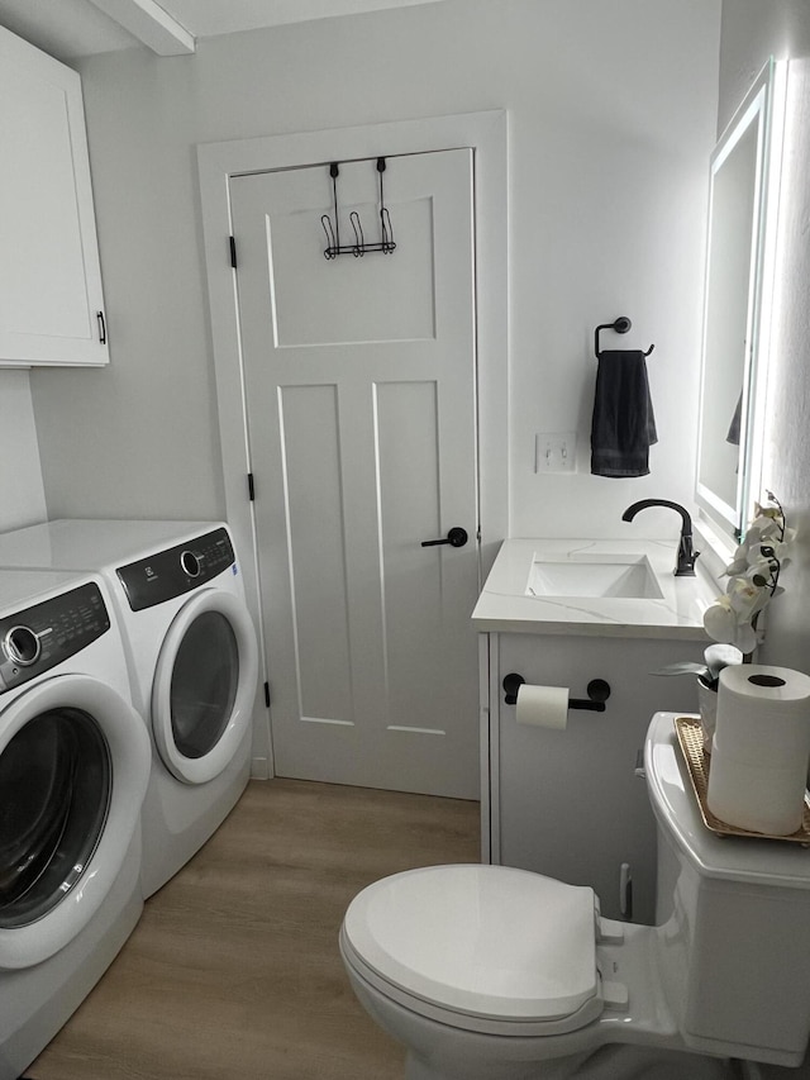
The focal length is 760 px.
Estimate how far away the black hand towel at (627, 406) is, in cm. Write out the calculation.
Opposite edges: (623, 350), (623, 479)
True size ≈ 37.0 cm
Apparent size = 479 - 350 = 129 px
Depth = focal length * true size / apparent size = 760 * 37.0 / 129 = 218.0 cm
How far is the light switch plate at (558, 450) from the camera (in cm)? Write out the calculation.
Opposite edges: (535, 453), (576, 453)
True size ≈ 12.8 cm
Apparent size = 576 - 535 = 41 px
Depth = focal length * true size / apparent size = 760 * 12.8 / 41 = 237.3 cm
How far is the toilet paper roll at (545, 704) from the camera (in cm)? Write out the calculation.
Opposite edges: (515, 706), (569, 706)
True size ≈ 11.4 cm
Apparent size = 569 - 515 = 54 px
Depth = focal length * true size / apparent size = 760 * 11.4 / 54 = 160.4 cm
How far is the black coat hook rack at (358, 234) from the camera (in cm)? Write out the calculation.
Opposite edges: (378, 157), (378, 253)
True size ≈ 29.4 cm
Apparent size = 253 - 157 = 96 px
Depth = focal length * true size / apparent size = 760 * 29.4 / 96 = 232.8 cm
